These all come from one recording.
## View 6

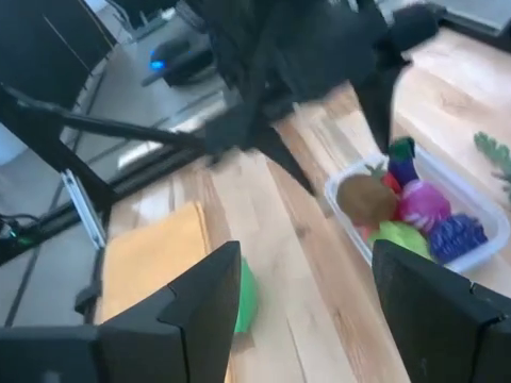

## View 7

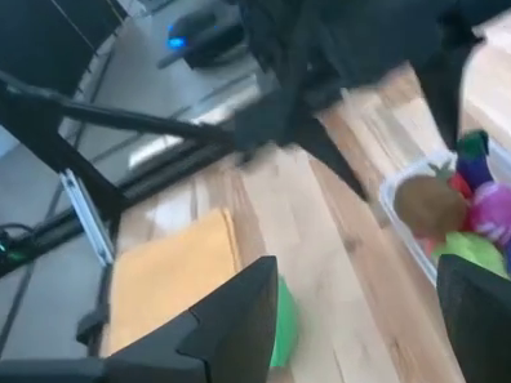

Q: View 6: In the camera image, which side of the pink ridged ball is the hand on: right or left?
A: Left
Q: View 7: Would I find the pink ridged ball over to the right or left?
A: Right
